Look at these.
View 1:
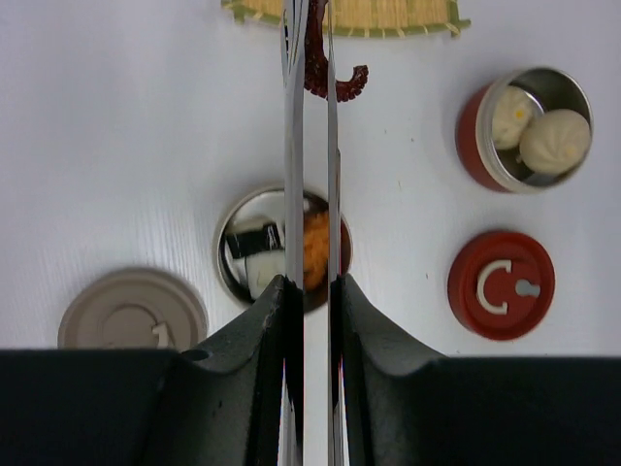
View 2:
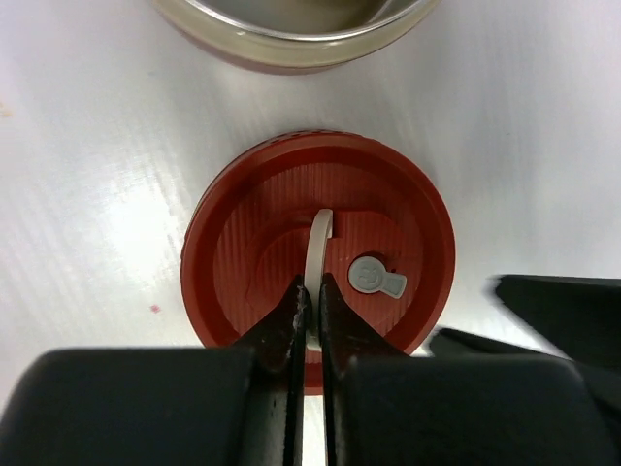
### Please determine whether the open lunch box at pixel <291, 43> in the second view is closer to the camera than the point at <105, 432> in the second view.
No.

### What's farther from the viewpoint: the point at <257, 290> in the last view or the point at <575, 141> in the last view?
Checking the point at <257, 290> in the last view against the point at <575, 141> in the last view, the farther from the camera turns out to be the point at <575, 141> in the last view.

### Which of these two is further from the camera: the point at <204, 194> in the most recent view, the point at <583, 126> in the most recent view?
Between the point at <204, 194> in the most recent view and the point at <583, 126> in the most recent view, the more distant from the lens is the point at <583, 126> in the most recent view.

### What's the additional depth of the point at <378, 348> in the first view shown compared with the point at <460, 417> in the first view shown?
The depth offset of the point at <378, 348> in the first view shown relative to the point at <460, 417> in the first view shown is 0.048 m.

